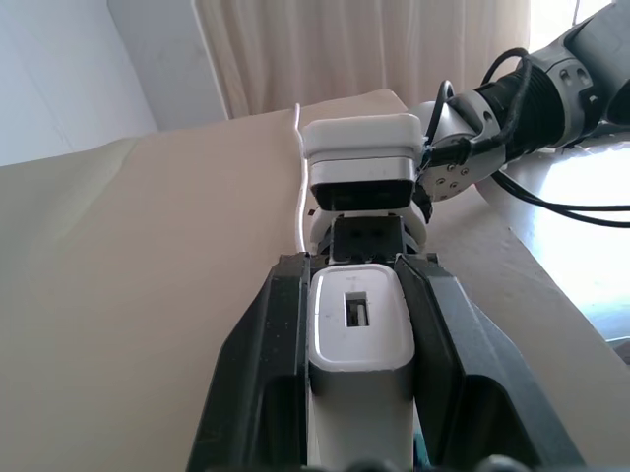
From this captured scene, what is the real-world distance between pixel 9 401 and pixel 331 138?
268mm

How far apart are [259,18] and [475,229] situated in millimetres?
1275

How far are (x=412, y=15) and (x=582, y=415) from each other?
4.701 ft

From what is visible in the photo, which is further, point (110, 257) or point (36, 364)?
point (110, 257)

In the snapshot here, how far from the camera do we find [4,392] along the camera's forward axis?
0.25 meters

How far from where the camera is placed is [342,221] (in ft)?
0.62

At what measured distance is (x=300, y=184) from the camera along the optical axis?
41.7 cm

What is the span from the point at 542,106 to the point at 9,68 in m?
1.04

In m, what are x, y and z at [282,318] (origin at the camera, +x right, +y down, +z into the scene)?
(-0.006, 0.015, 0.071)

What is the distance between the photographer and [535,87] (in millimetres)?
248

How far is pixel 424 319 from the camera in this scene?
2.86 inches

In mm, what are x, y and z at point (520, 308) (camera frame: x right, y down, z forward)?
(126, 44, 236)

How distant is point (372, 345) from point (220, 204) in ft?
1.19

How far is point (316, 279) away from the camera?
9.1cm

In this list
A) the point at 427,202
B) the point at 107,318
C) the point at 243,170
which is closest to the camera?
the point at 427,202

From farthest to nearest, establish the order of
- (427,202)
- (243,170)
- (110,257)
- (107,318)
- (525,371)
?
(243,170)
(110,257)
(107,318)
(427,202)
(525,371)

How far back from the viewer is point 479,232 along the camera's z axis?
11.82 inches

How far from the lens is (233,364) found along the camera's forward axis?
0.06 metres

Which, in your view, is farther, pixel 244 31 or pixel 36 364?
pixel 244 31

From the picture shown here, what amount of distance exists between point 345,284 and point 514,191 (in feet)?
0.95

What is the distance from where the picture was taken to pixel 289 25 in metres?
1.31

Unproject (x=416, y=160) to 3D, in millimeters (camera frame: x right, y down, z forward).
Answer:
(40, -30, 154)

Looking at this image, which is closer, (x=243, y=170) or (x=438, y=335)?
(x=438, y=335)
